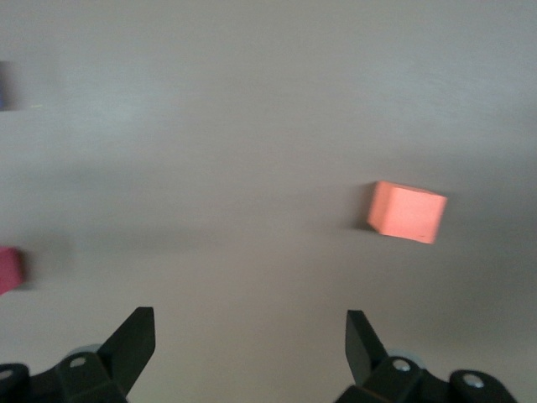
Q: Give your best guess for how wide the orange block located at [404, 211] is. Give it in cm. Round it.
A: 9 cm
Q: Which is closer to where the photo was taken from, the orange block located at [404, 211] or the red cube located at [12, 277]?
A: the orange block
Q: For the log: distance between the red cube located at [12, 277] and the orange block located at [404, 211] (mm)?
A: 545 mm
